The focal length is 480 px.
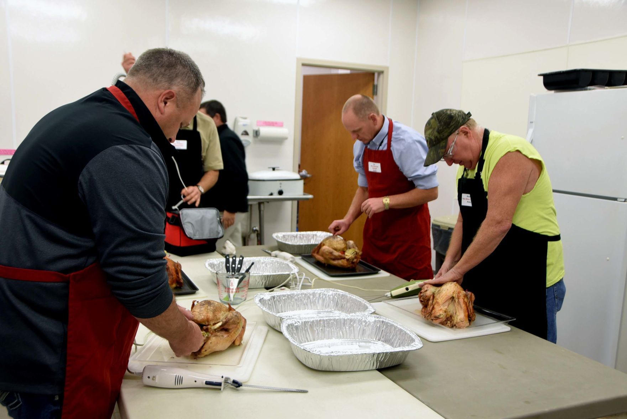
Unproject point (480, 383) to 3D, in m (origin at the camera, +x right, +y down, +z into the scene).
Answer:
(0.47, 0.49, 1.35)

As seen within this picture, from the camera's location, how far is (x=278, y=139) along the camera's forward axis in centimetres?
523

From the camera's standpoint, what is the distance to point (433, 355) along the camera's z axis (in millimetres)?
1522

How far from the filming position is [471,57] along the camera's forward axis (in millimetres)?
4855

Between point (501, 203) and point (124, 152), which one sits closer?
point (124, 152)

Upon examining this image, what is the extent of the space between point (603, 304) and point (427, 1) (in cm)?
394

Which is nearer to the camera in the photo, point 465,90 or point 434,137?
point 434,137

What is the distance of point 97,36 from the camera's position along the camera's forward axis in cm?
434

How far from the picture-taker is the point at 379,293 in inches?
84.6

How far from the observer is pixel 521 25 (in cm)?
427

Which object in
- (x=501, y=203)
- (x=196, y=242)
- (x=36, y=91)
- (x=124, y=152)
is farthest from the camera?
(x=36, y=91)

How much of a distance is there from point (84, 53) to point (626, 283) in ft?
15.3

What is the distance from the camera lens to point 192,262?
261 centimetres

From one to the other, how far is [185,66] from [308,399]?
0.94 m

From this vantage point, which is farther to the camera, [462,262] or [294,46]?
[294,46]

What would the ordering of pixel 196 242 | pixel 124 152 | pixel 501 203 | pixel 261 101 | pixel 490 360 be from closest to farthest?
pixel 124 152 → pixel 490 360 → pixel 501 203 → pixel 196 242 → pixel 261 101

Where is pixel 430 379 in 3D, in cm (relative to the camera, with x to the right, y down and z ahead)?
(34, 49, 136)

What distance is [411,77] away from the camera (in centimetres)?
577

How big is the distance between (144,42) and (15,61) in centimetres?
109

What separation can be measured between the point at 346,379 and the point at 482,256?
898 mm

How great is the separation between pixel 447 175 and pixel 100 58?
3693mm

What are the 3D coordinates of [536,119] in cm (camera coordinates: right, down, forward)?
(161, -65, 344)

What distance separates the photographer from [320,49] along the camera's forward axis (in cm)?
527
